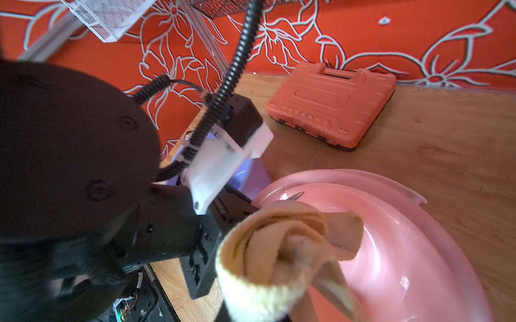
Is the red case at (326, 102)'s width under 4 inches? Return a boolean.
false
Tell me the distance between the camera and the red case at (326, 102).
17.8 inches
